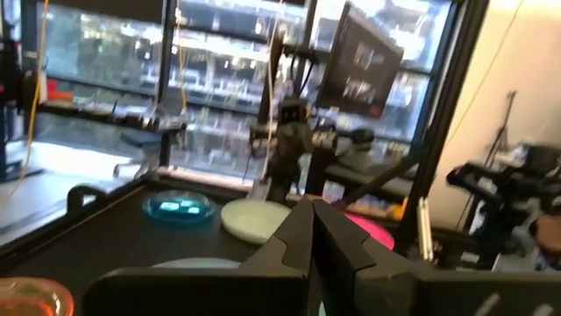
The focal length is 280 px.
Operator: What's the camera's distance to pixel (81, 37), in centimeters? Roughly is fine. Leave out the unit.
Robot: 286
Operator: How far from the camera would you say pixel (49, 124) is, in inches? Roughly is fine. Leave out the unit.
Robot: 115
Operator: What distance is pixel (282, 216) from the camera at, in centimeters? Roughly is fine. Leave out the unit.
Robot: 69
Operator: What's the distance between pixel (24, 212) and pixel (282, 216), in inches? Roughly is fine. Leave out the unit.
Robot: 81
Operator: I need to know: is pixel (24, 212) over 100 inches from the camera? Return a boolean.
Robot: false
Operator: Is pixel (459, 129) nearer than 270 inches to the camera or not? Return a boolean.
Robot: true
